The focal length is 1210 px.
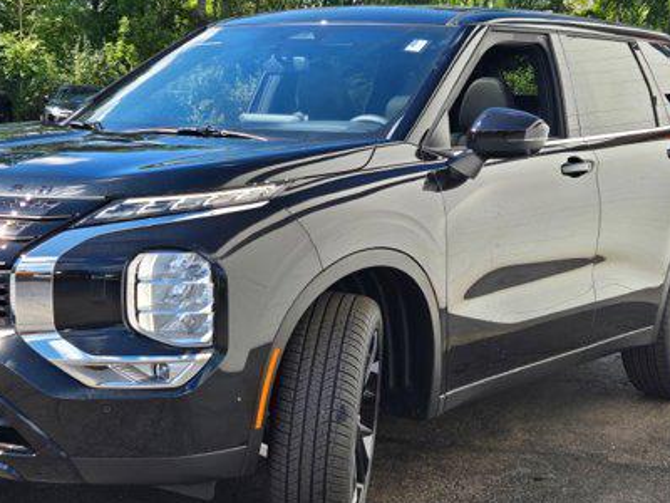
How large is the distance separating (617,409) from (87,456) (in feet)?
10.3

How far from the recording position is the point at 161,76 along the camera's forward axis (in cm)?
498

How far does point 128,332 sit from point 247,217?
0.46m

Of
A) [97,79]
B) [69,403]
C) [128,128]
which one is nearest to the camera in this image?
[69,403]

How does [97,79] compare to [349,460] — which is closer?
[349,460]

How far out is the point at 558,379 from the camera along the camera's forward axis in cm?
624

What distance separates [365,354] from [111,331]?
2.77 feet

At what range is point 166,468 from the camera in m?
3.31

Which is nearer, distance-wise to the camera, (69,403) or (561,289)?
(69,403)

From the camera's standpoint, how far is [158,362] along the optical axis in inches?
127

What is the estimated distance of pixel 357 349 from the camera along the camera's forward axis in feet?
12.0

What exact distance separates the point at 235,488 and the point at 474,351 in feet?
3.23

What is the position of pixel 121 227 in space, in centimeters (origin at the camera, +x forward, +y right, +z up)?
(325, -58, 7)

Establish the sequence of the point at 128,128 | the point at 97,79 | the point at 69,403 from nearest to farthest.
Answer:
1. the point at 69,403
2. the point at 128,128
3. the point at 97,79

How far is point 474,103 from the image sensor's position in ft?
14.9

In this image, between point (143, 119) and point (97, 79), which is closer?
point (143, 119)

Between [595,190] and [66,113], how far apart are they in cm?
221

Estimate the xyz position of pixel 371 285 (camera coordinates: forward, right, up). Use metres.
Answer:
(4.06, 0.12, -0.12)

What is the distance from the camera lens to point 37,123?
489cm

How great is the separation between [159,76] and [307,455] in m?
2.05

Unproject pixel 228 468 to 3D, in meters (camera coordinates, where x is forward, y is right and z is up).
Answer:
(3.39, -0.30, -0.61)

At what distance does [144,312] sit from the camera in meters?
3.24

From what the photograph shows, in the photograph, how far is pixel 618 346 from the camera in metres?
5.24
